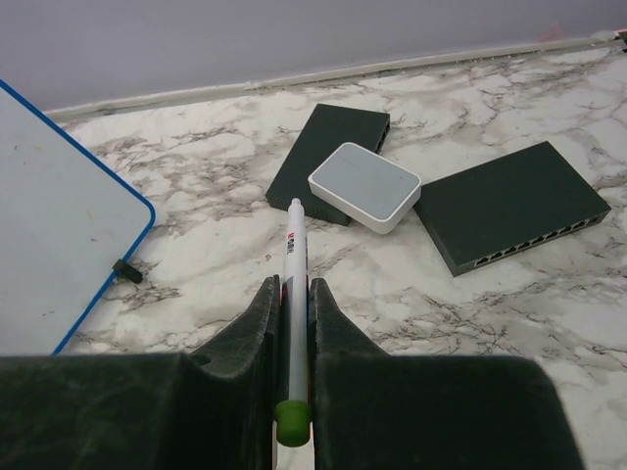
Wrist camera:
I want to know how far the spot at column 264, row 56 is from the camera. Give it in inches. 22.8 in
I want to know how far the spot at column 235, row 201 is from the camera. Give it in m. 0.478 m
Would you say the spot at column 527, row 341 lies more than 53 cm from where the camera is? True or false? false
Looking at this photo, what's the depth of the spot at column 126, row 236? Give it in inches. 17.0 in
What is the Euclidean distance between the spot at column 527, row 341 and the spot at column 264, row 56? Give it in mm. 513 mm
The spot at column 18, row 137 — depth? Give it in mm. 349 mm
